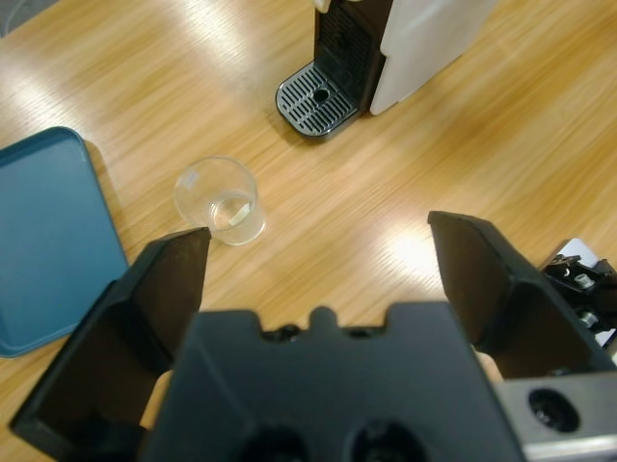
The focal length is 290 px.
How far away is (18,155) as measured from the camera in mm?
334

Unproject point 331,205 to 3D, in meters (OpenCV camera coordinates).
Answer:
(0.019, -0.053, 0.342)

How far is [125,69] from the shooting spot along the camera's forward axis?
360 mm

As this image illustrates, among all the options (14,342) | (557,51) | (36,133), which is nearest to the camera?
(14,342)

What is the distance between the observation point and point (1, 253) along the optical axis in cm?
31.6

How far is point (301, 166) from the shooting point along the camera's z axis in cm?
34.9

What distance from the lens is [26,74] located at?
0.353 meters

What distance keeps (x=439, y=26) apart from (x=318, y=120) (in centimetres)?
14.5

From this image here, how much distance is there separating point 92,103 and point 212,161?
0.698 ft

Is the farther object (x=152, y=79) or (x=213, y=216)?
(x=152, y=79)

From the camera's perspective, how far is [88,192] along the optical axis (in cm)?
33.1

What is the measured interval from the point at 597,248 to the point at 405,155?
0.862ft

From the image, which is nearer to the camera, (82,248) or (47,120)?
(82,248)

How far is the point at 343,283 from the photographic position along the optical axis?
32.8cm

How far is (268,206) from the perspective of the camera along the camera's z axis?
0.339m

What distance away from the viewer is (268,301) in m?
0.321

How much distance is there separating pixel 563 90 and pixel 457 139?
0.178 meters

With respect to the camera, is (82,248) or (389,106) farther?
(389,106)

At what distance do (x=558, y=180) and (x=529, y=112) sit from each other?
98 mm

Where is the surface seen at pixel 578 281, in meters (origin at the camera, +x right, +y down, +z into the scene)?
(0.284, 0.035, 0.304)

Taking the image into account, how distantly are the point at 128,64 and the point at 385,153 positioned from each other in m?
0.346

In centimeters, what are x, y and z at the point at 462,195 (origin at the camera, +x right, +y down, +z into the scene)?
(18.0, -6.6, 35.1)

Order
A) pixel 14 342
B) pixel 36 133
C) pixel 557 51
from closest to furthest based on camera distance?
pixel 14 342, pixel 36 133, pixel 557 51
